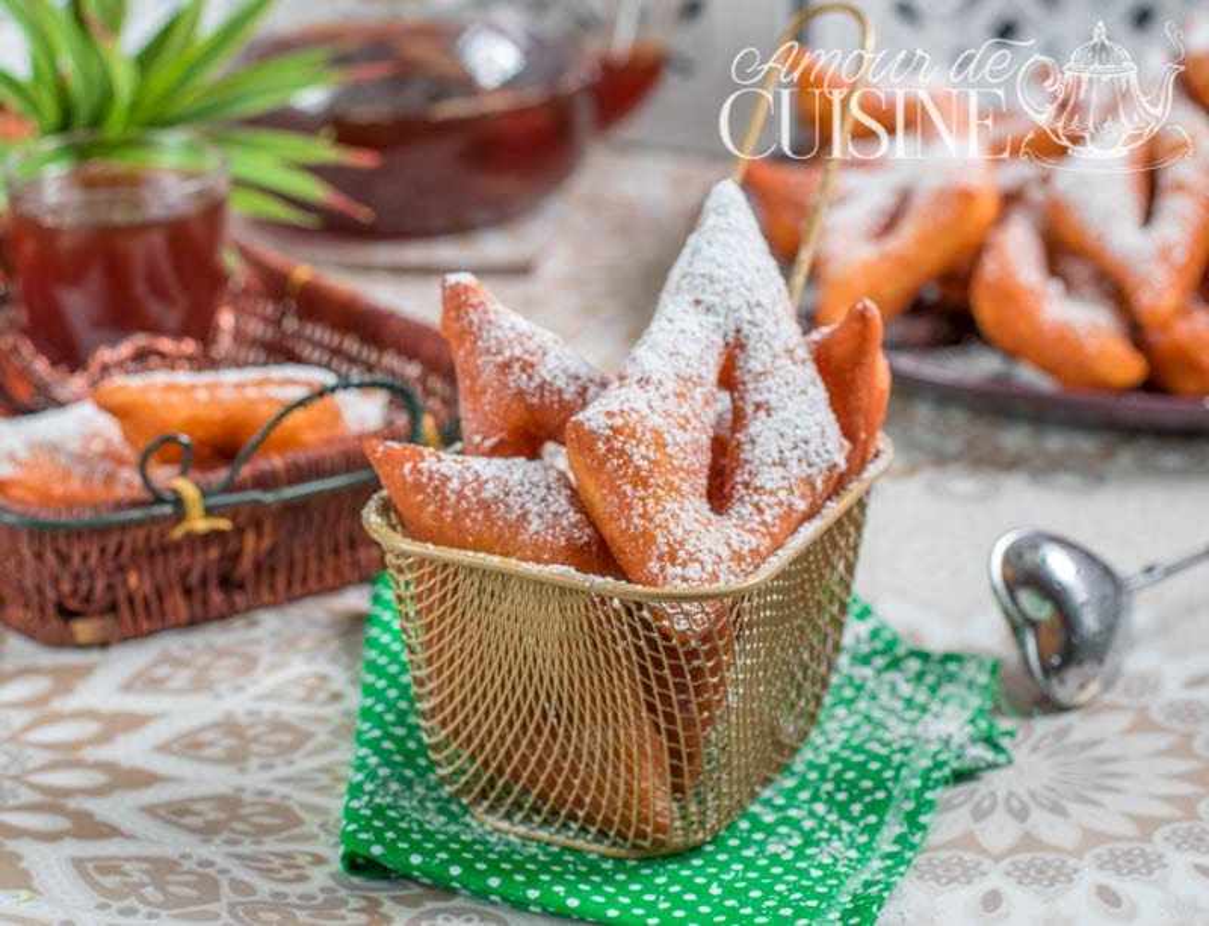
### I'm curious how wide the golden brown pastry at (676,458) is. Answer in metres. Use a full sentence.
The golden brown pastry at (676,458) is roughly 0.068 m across.

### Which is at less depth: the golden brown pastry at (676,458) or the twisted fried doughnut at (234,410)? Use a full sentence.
Between the golden brown pastry at (676,458) and the twisted fried doughnut at (234,410), the lens is nearest to the golden brown pastry.

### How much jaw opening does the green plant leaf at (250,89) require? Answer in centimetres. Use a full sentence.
Edge to edge, the green plant leaf at (250,89) spans 1.7 cm.

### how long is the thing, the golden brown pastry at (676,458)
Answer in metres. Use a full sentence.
Measured along its longest side, the golden brown pastry at (676,458) is about 0.150 m.

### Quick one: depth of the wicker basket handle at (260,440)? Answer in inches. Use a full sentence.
Measured from the camera, the wicker basket handle at (260,440) is 29.1 in away.

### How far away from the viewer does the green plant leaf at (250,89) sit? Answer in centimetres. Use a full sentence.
In this image, the depth of the green plant leaf at (250,89) is roughly 95.1 cm.

